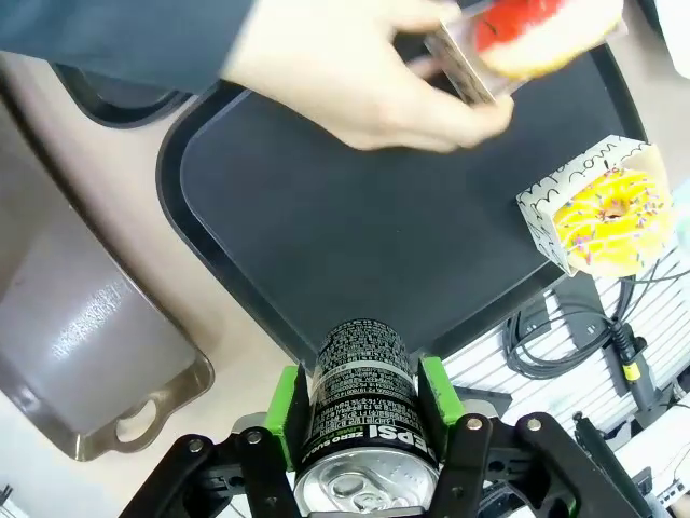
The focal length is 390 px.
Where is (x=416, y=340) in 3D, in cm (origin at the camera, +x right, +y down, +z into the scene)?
(5.4, 5.1, 32.1)

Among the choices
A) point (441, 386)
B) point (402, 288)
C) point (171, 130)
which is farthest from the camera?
point (402, 288)

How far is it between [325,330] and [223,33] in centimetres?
23.0

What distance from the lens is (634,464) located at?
2.084 feet

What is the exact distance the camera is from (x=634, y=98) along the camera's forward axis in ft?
0.79

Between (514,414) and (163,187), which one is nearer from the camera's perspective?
(163,187)

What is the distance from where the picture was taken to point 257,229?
0.27 m

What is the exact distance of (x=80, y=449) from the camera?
14.09 inches

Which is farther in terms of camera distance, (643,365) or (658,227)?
(643,365)

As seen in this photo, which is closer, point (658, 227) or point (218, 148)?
point (658, 227)

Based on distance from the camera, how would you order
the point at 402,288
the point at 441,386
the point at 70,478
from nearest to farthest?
the point at 441,386
the point at 402,288
the point at 70,478

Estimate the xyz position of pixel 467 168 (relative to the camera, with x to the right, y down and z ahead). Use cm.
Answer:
(8.2, -7.9, 26.3)

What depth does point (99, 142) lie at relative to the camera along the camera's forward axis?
0.24m

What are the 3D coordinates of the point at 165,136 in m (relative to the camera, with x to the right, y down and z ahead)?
(-0.130, -0.099, 0.237)

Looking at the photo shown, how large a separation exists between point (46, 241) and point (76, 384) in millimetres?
159

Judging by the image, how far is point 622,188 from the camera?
8.71 inches

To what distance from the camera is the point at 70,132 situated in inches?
9.12

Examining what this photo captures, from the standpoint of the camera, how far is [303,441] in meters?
0.12

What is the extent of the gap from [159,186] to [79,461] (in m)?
0.41

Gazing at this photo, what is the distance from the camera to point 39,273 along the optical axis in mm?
274

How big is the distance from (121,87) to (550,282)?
1.205 ft

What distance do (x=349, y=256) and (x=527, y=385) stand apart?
0.42 metres

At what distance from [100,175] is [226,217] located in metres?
0.11
